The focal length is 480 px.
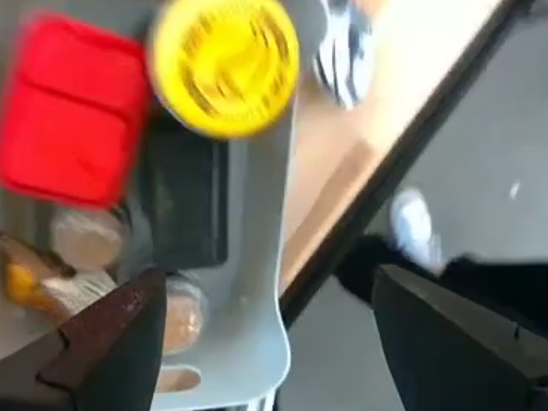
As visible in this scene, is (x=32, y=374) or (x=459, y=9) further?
(x=459, y=9)

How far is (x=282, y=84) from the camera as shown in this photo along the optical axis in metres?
0.167

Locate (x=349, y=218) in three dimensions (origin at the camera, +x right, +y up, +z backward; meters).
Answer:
(0.048, -0.008, -0.319)

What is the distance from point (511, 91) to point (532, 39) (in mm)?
140

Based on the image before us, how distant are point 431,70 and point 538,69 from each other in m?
1.255

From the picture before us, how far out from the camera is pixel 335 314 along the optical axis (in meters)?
1.387

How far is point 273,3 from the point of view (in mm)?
159

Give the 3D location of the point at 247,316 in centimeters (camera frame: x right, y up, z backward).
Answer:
(-1.6, -6.4, -27.8)

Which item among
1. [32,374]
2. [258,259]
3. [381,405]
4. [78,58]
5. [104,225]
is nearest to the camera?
[32,374]

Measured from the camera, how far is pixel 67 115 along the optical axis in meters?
0.166

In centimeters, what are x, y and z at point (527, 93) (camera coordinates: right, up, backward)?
(68.9, 30.8, -137.8)

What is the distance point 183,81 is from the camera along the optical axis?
0.157 metres

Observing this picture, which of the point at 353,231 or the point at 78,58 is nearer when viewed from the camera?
the point at 78,58

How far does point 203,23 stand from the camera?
15.5 cm

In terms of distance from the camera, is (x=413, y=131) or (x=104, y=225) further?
(x=413, y=131)

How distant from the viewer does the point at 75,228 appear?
0.668ft

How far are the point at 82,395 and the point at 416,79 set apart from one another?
0.956ft

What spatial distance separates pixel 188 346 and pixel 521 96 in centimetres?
138.0

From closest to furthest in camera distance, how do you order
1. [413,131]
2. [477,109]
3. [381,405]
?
[413,131] < [477,109] < [381,405]

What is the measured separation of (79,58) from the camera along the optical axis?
0.163 m

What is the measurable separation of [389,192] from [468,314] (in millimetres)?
247

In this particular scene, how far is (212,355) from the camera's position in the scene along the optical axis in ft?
0.838

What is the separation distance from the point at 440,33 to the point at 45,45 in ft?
0.779
